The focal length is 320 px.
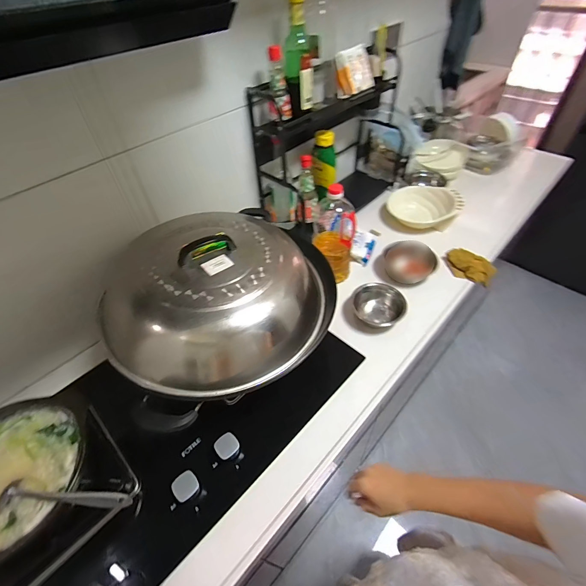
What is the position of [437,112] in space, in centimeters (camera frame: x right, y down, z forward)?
(62.4, -78.0, 138.5)

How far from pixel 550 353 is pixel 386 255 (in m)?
1.285

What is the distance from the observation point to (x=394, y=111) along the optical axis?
3.400 ft

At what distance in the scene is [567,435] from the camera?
4.520ft

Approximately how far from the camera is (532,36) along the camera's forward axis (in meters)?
1.856

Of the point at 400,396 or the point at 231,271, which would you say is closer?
the point at 231,271

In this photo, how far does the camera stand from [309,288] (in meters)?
0.610

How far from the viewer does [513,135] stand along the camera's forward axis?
1193mm

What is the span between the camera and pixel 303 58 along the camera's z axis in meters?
0.718

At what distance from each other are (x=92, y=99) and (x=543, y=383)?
6.731 ft

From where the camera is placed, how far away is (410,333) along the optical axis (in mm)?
935

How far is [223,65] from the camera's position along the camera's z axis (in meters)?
0.712

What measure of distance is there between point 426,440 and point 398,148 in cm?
112.3

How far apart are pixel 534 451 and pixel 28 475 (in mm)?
1732

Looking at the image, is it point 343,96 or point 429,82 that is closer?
point 343,96

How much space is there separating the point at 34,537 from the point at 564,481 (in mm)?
1766

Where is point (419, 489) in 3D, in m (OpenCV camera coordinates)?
(0.184, 0.285, 0.464)

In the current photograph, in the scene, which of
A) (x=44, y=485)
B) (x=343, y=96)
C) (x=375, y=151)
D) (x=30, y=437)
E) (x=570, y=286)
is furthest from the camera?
(x=570, y=286)

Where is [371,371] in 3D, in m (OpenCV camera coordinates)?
(0.225, 0.225, 0.923)

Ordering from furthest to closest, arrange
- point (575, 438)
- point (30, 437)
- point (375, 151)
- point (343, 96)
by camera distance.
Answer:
1. point (575, 438)
2. point (375, 151)
3. point (343, 96)
4. point (30, 437)

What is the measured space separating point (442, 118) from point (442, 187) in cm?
46.4

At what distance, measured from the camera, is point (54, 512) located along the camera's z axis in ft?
1.510

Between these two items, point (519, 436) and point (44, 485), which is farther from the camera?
point (519, 436)
